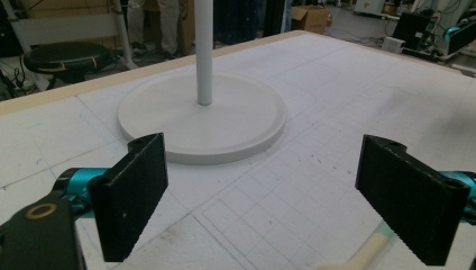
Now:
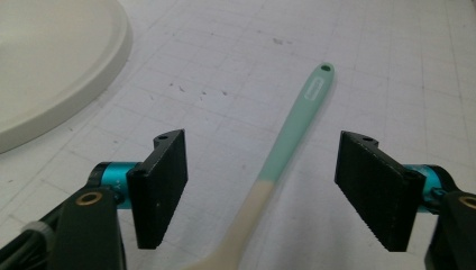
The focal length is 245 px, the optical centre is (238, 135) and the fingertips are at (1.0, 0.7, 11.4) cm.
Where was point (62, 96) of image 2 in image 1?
[250, 143]
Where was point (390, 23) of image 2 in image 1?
out of view
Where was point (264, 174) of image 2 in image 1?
[379, 230]
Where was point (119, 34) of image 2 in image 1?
[282, 115]
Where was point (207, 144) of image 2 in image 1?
[337, 200]
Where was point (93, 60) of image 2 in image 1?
[267, 127]
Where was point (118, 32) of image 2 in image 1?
[281, 114]
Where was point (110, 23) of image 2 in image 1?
[275, 107]
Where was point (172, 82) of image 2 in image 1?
[313, 154]
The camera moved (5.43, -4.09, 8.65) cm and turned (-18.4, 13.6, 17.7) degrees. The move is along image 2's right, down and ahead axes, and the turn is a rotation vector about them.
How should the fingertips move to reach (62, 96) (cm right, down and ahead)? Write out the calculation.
Same point in image 1: (250, 143)
Lens distortion: small
Without the rotation = (250, 143) rotated by (18.4, -13.6, -17.7) degrees = (180, 68)
Shift in x = 180 - 62 = 118 px
Pixels from centre = 180 - 238 = -58 px
Depth = (focal length * move right - pixels from centre * move ahead) / shift = (245 * 5.43 - (-58) * 8.65) / 118 = (1330.35 - (-501.7)) / 118 = 1832.05 / 118 = 15.5 cm
Right of the camera ≈ -11.3 cm
Down from the camera ≈ -2.5 cm
From the fingertips = (right, down, depth) - fingertips = (-11.3, -2.5, 15.5) - (1.0, 0.7, 11.4) = (-12.3, -3.2, 4.1) cm
Between the fingers? no
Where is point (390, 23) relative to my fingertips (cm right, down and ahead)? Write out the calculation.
Same point in image 1: out of view, so can't triangulate
Depth ≈ 22.5 cm
Right of the camera ≈ 14.1 cm
Down from the camera ≈ -10.4 cm
From the fingertips = (right, down, depth) - fingertips = (14.1, -10.4, 22.5) - (1.0, 0.7, 11.4) = (13.1, -11.1, 11.1) cm
Between the fingers? no
